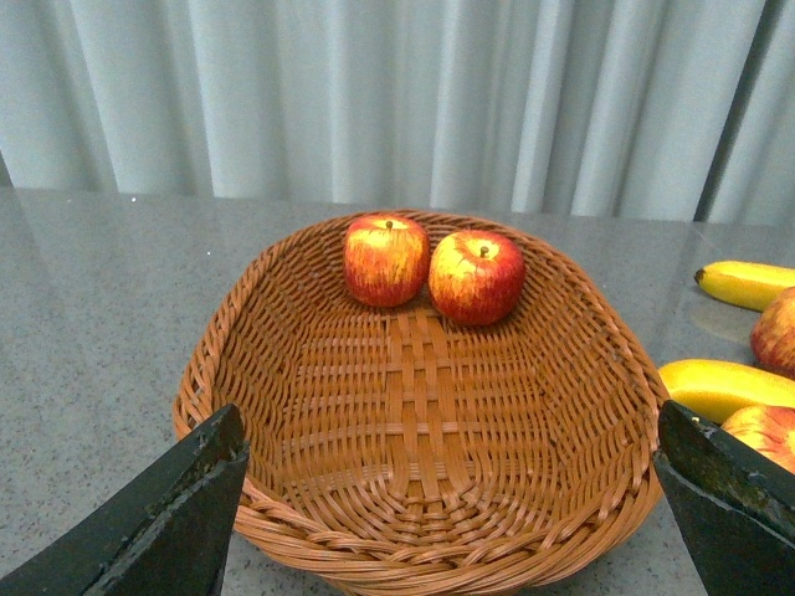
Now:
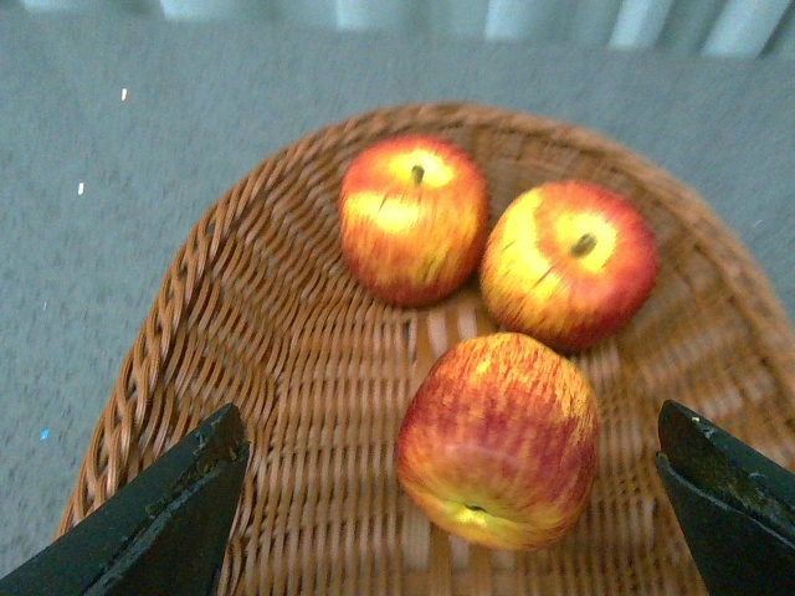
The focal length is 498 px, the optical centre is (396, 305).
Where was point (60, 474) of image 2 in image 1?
[151, 397]
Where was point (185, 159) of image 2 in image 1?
[232, 259]
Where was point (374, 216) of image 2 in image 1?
[365, 239]
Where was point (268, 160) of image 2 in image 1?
[301, 229]
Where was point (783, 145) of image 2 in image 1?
[622, 256]
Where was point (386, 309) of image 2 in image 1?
[370, 315]
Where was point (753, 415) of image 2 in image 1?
[582, 323]
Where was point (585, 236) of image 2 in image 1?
[483, 247]
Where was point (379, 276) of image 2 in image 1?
[367, 275]
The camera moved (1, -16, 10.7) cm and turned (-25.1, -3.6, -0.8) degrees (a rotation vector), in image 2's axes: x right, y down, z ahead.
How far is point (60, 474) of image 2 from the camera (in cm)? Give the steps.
In image 1: (151, 397)
Lens distortion: small
Without the rotation = (151, 397) rotated by (25.1, 3.6, 0.8) degrees = (185, 172)
Disparity in y = 172 - 474 = -302 px
Pixels from centre = 172 - 305 = -133 px
Depth = (focal length * move down - pixels from centre * move ahead) / disparity = (498 * (-16) - (-133) * 10.7) / (-302) = (-7968 - (-1423.1)) / (-302) = -6544.9 / (-302) = 21.7 cm
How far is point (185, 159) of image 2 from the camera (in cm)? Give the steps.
In image 1: (232, 259)
Lens distortion: small
Without the rotation = (232, 259) rotated by (25.1, 3.6, 0.8) degrees = (247, 14)
Disparity in y = 14 - 159 = -145 px
Pixels from centre = 14 - 305 = -291 px
Depth = (focal length * move down - pixels from centre * move ahead) / disparity = (498 * (-16) - (-291) * 10.7) / (-145) = (-7968 - (-3113.7)) / (-145) = -4854.3 / (-145) = 33.5 cm
